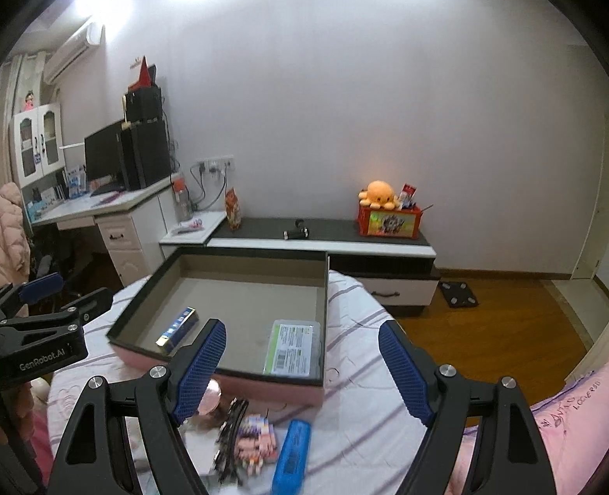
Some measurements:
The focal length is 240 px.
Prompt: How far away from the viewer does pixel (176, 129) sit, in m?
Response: approx. 1.211 meters

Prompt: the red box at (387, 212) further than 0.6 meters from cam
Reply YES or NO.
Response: YES

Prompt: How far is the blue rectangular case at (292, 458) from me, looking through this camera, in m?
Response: approx. 0.158 meters

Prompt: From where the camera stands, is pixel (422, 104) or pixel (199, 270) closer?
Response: pixel (199, 270)

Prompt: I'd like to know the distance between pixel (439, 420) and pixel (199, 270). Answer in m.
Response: approx. 0.452 meters

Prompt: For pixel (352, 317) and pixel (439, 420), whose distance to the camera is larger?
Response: pixel (352, 317)

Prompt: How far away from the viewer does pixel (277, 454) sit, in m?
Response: approx. 0.166 meters

